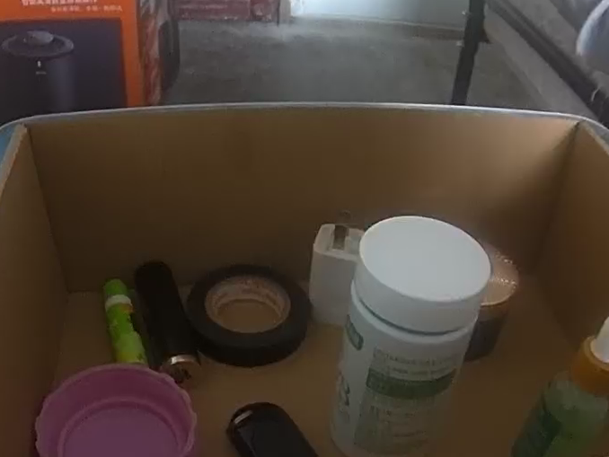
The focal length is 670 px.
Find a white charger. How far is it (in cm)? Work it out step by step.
Position in the image: (331, 273)
Endpoints: (321, 322), (340, 225)
Span in pixels = sqrt((340 - 321)**2 + (322 - 225)**2) = 99 px
Physical span ~ 5.3 cm
Distance from the camera = focal length * physical span / span in pixels = 670 * 5.3 / 99 = 35.9 cm
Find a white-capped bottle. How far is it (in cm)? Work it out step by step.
Position in the image: (409, 354)
Endpoints: (344, 331), (466, 356)
Span in pixels = sqrt((466 - 344)**2 + (356 - 331)**2) = 125 px
Physical span ~ 4.9 cm
Distance from the camera = focal length * physical span / span in pixels = 670 * 4.9 / 125 = 26.3 cm
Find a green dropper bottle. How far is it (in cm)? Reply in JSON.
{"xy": [570, 404], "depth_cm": 24.9}
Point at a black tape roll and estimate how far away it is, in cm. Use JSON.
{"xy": [251, 314], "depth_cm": 35.5}
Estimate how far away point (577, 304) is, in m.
0.339
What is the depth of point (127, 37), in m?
1.172
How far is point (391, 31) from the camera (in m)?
1.822
